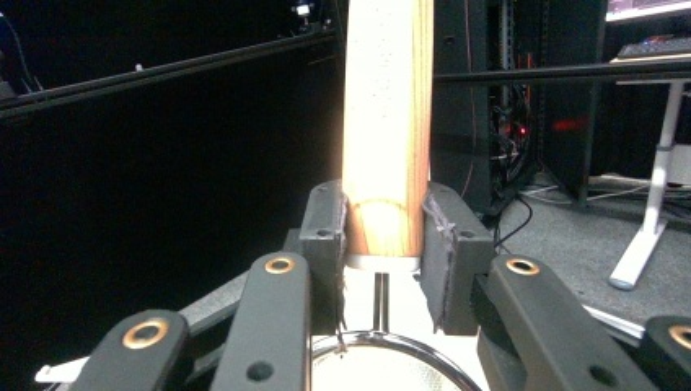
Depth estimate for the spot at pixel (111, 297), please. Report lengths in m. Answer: Around 1.08 metres.
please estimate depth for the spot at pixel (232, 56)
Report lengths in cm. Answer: It's 112 centimetres away.
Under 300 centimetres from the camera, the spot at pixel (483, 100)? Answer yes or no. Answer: Yes.
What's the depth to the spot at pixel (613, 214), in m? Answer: It's roughly 1.60 metres from the lens.
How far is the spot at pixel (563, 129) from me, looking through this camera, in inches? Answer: I'd estimate 66 inches.
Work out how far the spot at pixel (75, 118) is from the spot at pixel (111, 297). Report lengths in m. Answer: 0.54 metres or so.
